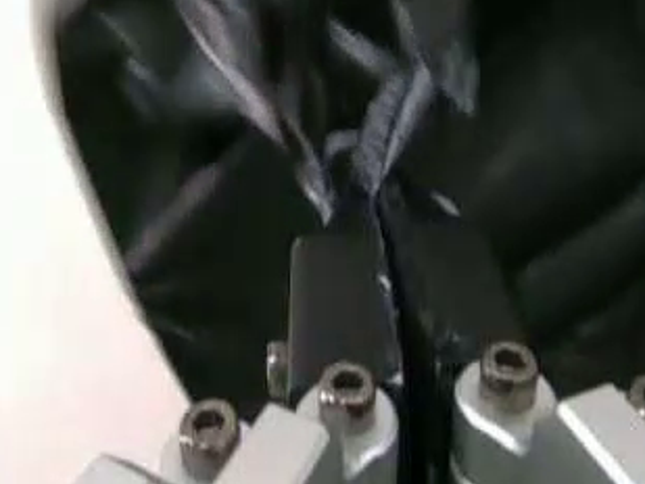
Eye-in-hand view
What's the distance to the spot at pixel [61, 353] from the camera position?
21.6 in
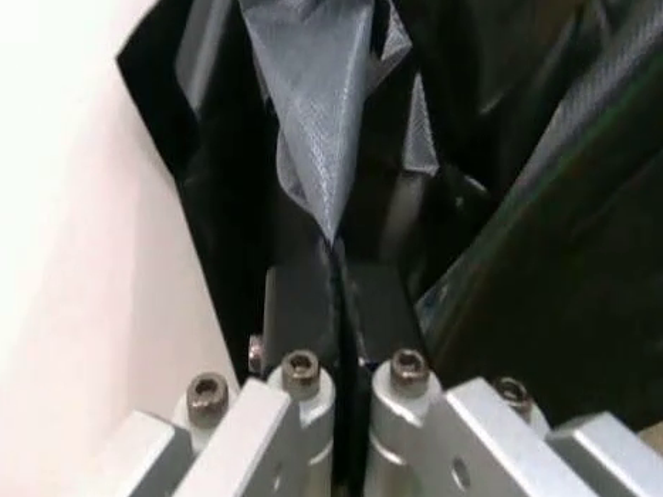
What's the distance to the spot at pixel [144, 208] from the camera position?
9.2 in
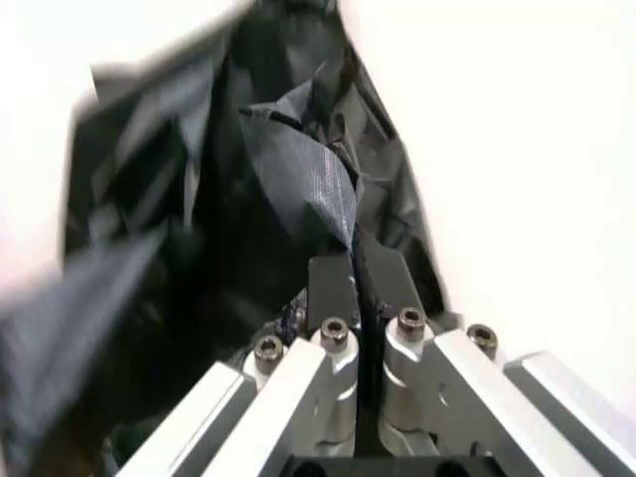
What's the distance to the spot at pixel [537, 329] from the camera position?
12.9 in
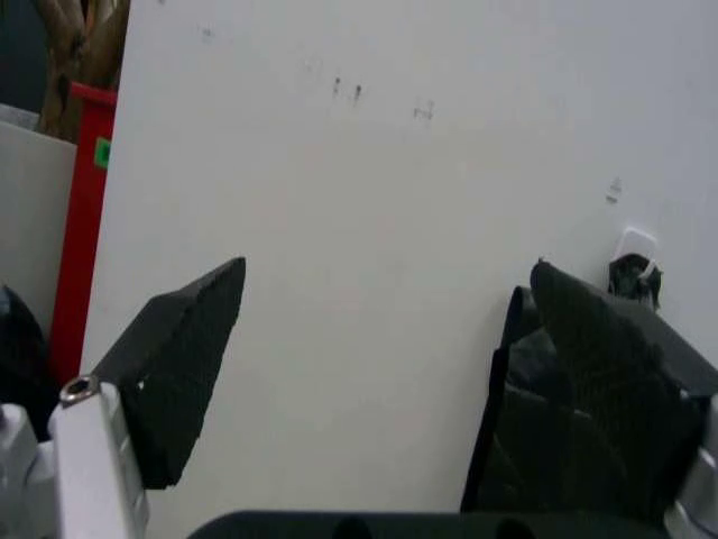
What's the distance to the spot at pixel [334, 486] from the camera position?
22.3 in
